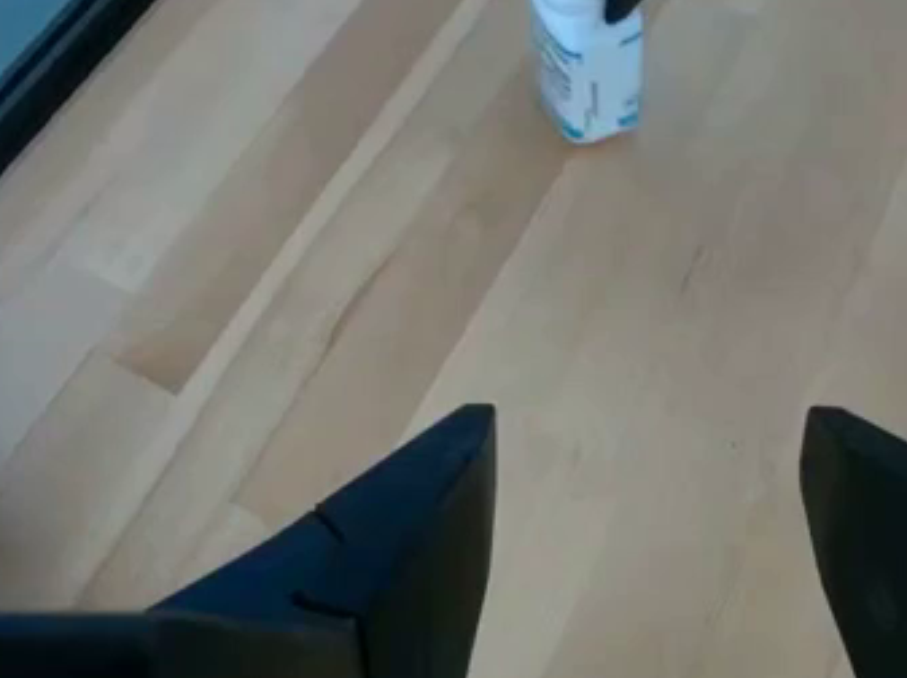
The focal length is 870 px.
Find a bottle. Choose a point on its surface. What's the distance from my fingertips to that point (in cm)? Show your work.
Where the fingertips would meet: pixel (650, 458), depth ~ 11.0 cm
Bottle: pixel (582, 52), depth ~ 36.3 cm
Ahead = object depth - fingertip depth = 36.3 - 11.0 = 25.3 cm
Right of the fingertips ~ -0.5 cm
Down from the fingertips ~ -12.5 cm
Total distance = sqrt(ahead**2 + right**2 + down**2) = sqrt(25.3**2 + (-0.5)**2 + (-12.5)**2) = 28.2 cm
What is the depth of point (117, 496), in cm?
35.5
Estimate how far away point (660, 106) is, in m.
0.422
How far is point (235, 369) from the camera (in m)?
0.375
